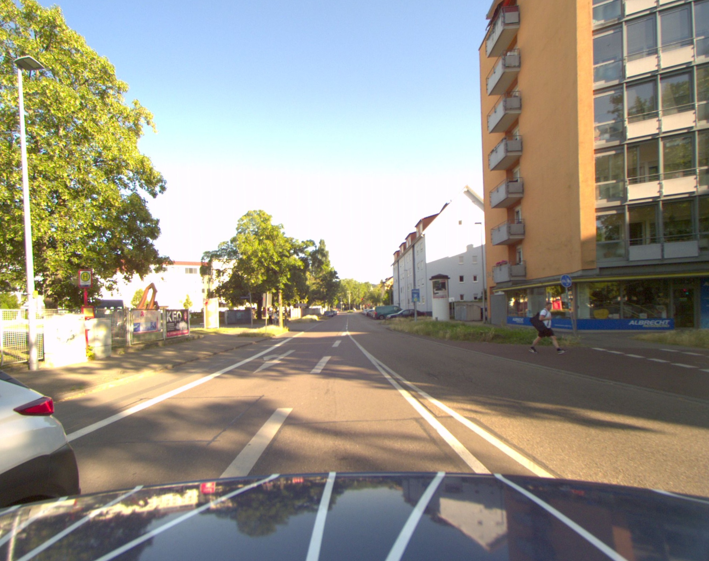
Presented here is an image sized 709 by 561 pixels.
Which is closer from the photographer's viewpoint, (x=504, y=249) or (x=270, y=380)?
(x=270, y=380)

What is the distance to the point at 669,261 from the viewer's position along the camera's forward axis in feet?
50.0

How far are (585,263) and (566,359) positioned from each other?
310 inches

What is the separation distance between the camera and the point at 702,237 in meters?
16.2

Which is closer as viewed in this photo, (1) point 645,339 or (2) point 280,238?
(1) point 645,339

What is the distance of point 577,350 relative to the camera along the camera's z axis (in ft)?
39.2

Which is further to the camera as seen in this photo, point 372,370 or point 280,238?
point 280,238

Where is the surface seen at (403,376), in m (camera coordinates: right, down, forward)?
(1.16, 2.41, 7.91)

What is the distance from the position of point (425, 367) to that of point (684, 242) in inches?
612

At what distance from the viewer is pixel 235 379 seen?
808 cm

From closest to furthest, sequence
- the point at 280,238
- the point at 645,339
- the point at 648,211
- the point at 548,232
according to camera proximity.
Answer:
the point at 645,339 < the point at 648,211 < the point at 548,232 < the point at 280,238

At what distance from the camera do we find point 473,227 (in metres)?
49.2

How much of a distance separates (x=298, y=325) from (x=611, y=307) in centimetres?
2593

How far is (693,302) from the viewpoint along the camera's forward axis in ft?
52.4

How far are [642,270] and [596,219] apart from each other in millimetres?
3294

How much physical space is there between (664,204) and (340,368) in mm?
16459

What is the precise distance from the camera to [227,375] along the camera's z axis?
8722mm

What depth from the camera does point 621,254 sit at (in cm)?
1692

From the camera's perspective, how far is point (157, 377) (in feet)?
28.4

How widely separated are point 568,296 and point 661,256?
4055 mm

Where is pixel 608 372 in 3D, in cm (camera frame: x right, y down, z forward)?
(641, 240, 851)

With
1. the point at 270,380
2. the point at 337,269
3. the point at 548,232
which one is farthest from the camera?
the point at 337,269

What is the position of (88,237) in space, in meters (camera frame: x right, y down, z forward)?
(-10.53, -1.66, 12.15)
